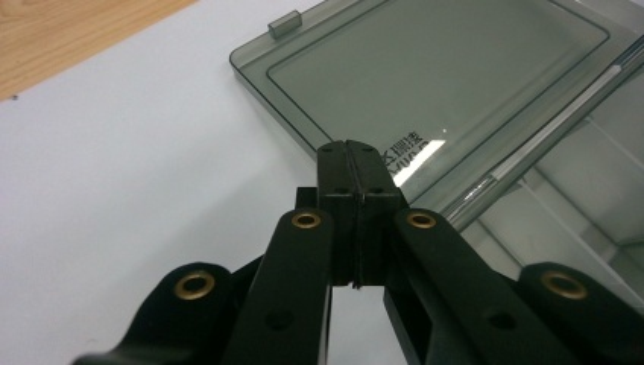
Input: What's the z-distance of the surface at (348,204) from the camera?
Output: Approximately 8.4cm.
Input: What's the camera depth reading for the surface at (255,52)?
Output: Roughly 18.7cm.
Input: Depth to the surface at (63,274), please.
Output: About 14.4cm from the camera.
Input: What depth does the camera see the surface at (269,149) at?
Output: Maybe 17.3cm.
